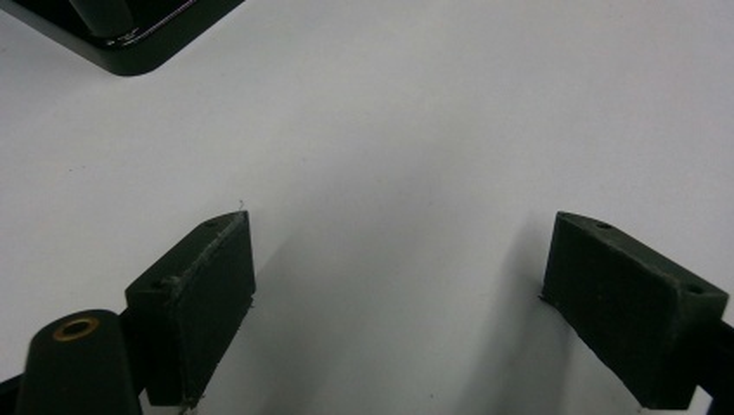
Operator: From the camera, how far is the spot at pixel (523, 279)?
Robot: 96 millimeters.
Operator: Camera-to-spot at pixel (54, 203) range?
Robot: 107 millimeters.
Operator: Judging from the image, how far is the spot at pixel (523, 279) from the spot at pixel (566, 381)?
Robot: 25 millimeters.
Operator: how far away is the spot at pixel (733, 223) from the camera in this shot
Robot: 115 millimeters.
